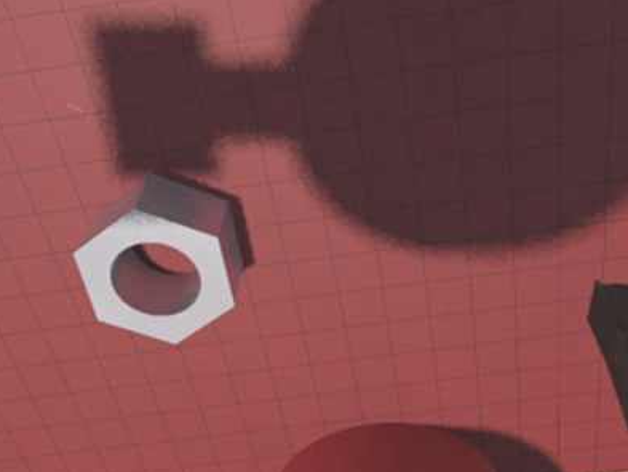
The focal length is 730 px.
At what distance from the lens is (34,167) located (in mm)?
206

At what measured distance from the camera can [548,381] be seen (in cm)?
24.1

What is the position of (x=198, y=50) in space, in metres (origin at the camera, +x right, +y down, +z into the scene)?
(-0.029, -0.047, 0.187)

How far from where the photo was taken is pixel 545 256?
0.215 m

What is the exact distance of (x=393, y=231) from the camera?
0.698 feet

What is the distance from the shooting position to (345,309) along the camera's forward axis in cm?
22.8

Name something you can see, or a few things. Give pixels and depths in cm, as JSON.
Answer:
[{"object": "nut", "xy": [146, 287], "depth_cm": 21.5}]

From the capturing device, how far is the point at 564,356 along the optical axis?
0.772 feet

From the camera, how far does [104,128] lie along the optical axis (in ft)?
0.654

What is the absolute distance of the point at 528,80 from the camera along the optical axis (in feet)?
0.614
